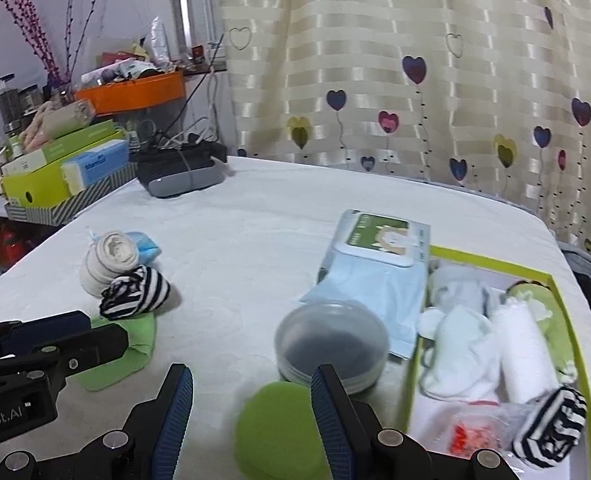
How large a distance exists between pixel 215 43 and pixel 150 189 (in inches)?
22.52

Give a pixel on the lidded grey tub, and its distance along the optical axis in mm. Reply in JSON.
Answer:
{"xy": [332, 345], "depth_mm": 194}

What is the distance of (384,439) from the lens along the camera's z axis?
0.073 metres

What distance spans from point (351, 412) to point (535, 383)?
0.596 feet

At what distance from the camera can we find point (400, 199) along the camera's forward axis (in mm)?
503

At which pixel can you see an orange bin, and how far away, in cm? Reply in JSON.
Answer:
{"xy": [129, 93], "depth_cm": 71.3}

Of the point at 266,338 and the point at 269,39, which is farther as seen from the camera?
the point at 269,39

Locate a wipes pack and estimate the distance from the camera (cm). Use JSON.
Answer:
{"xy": [373, 259], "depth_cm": 24.9}

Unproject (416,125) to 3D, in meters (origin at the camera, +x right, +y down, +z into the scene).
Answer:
(0.278, -0.264, 0.715)

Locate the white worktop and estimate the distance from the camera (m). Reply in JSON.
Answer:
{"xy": [251, 259], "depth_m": 0.372}

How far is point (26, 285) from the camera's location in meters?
0.333

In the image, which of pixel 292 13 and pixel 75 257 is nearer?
pixel 75 257

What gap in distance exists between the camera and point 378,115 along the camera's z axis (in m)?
0.704

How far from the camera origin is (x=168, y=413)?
0.265 ft

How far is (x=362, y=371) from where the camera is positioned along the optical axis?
6.88 inches

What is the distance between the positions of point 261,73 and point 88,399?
66.2cm

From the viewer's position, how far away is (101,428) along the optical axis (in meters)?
0.186

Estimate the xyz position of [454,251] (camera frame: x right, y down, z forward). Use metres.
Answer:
(0.164, 0.007, 0.324)

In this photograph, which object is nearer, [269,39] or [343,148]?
[269,39]

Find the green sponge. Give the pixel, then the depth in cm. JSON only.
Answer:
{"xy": [282, 448], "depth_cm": 13.5}

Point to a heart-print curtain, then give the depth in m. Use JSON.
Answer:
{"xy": [445, 54], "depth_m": 0.561}

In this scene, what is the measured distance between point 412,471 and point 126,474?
0.066 meters

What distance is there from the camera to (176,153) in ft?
1.752
